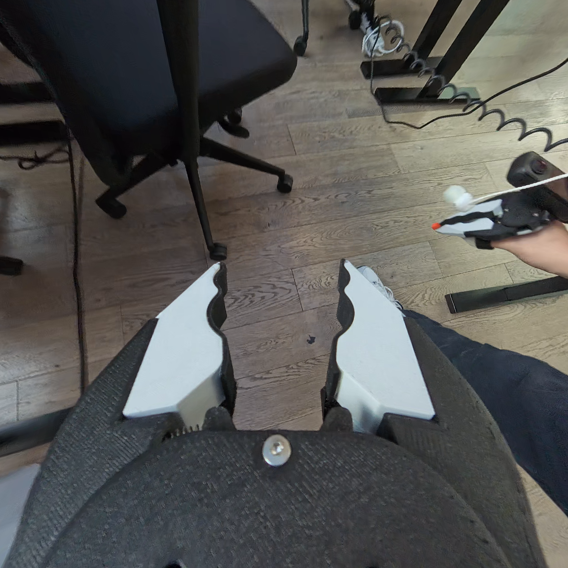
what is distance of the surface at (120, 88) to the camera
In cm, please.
about 42.2 centimeters
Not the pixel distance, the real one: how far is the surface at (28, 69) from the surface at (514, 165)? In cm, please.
about 168.4 centimeters
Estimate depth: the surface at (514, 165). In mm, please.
about 325 millimeters
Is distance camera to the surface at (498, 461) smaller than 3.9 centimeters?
no
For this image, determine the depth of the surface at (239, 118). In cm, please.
about 101.1 centimeters
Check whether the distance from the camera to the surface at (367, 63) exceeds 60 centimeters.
yes
